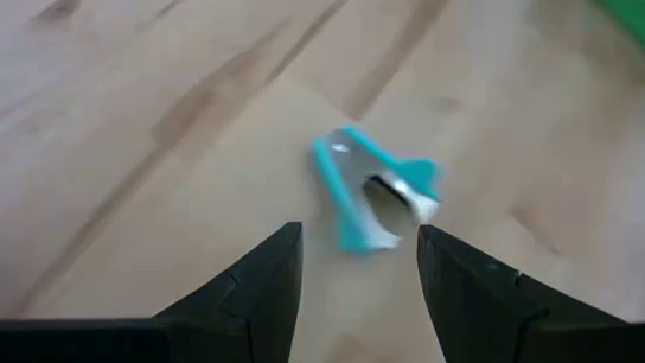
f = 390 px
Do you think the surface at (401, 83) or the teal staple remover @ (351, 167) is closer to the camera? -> the teal staple remover @ (351, 167)
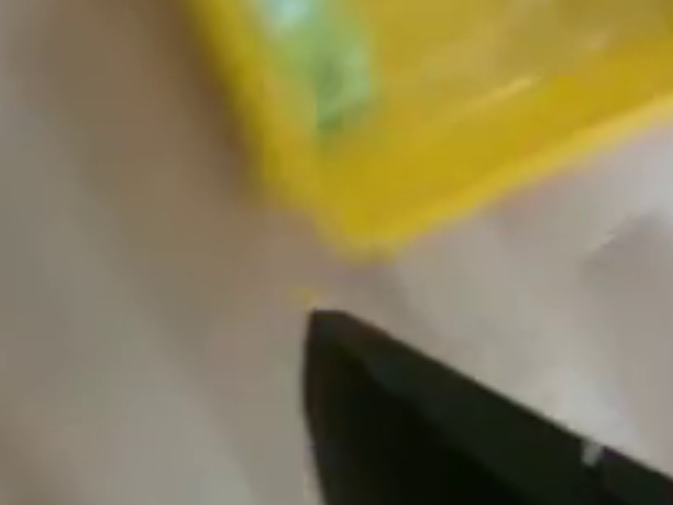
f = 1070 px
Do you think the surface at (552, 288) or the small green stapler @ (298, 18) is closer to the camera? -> the small green stapler @ (298, 18)
